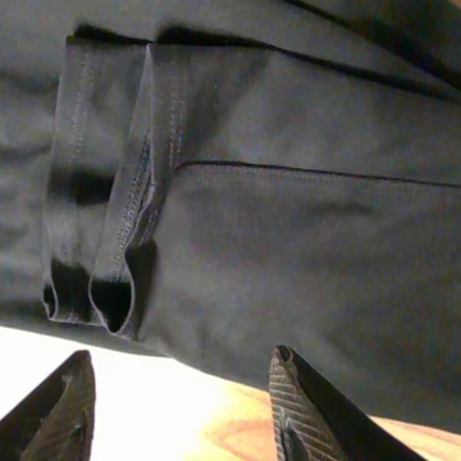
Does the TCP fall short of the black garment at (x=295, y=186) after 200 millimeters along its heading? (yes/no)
no

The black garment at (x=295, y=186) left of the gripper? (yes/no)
no

